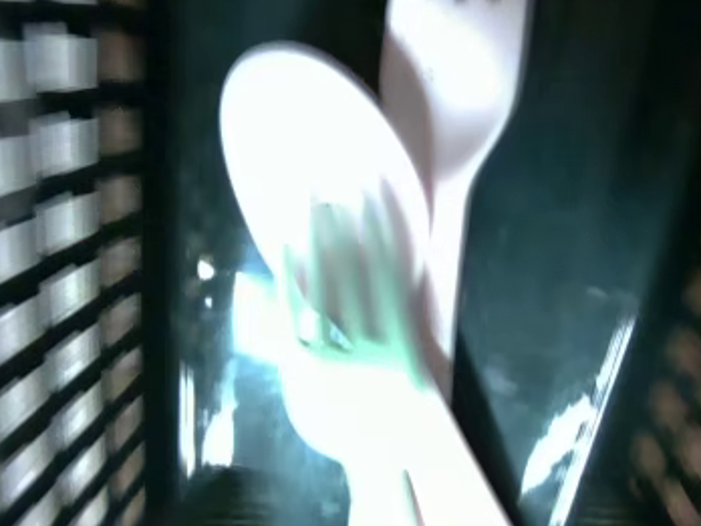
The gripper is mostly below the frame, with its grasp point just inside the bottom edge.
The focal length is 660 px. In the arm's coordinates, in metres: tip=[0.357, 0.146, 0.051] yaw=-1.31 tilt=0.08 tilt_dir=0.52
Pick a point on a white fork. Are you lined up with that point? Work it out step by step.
White fork: at (456, 29)
Where the gripper would land: (420, 412)
Error right in the picture: about 0.006 m
Error up in the picture: about 0.068 m
Picture right, in the arm's axes = (cos(yaw), sin(yaw)) = (cos(-1.31), sin(-1.31)) = (0.258, -0.966)
Picture up, in the arm's axes = (-sin(yaw), cos(yaw)) = (0.966, 0.258)
Move = error right * picture right + error up * picture up = 0.006 * (0.258, -0.966) + 0.068 * (0.966, 0.258) = (0.067, 0.012) m
Target = tip + move = (0.357, 0.146) + (0.067, 0.012) = (0.424, 0.158) m
Length of the move = sqrt(0.067^2 + 0.012^2) = 0.068 m
Lined up (within 0.02 m)? 0.068 >= 0.02, so no
